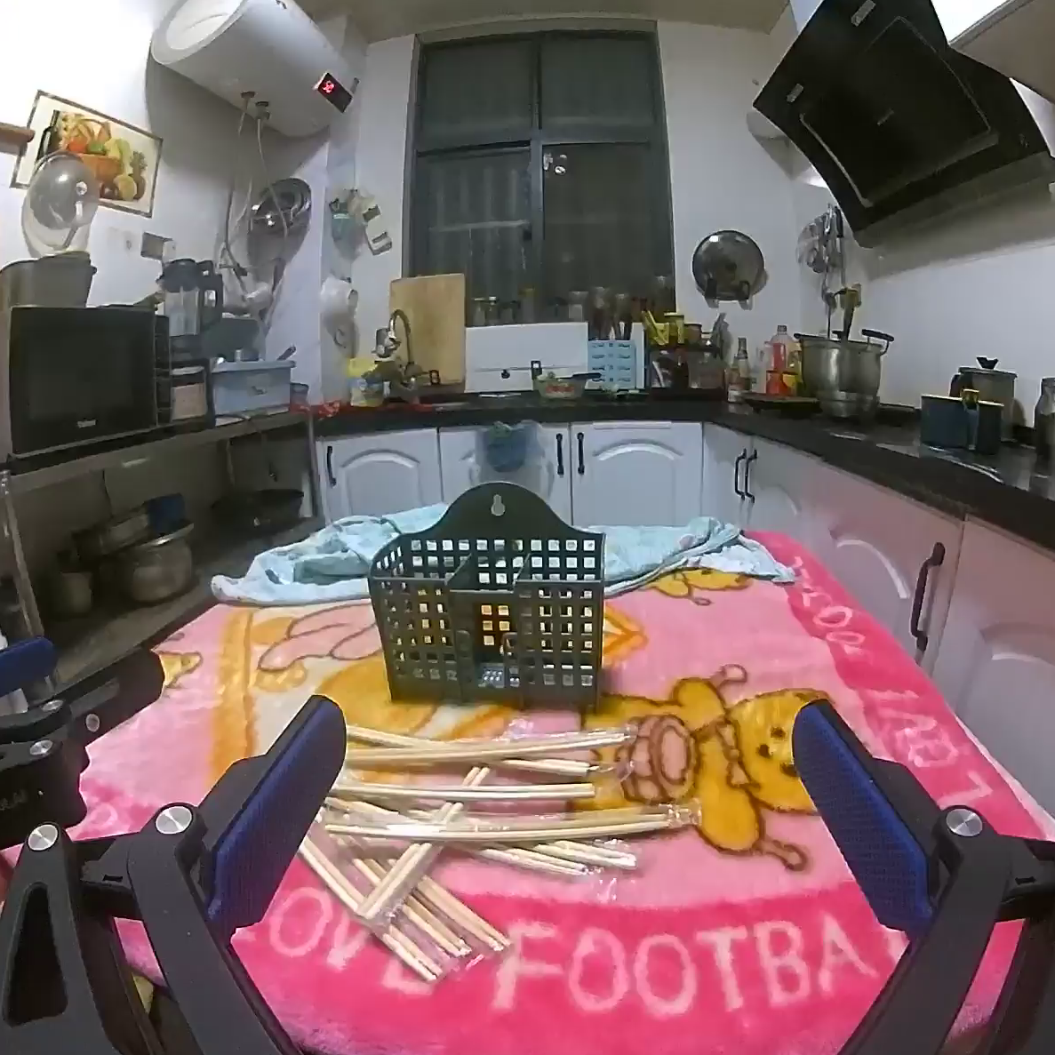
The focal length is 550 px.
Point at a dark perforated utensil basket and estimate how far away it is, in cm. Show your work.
Pixel: (497, 561)
Edge pixels: (483, 701), (489, 483)
Size in the image = sqrt((489 - 483)^2 + (701 - 483)^2) = 218 px
Physical size: about 17.3 cm
Depth = focal length * physical size / size in the image = 550 * 17.3 / 218 = 43.6 cm
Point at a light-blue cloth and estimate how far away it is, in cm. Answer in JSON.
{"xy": [324, 569], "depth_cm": 67.0}
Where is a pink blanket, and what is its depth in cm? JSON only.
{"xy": [709, 979], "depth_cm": 18.2}
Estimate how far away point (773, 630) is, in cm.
50.6
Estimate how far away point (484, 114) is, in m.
1.872
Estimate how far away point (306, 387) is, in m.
1.678
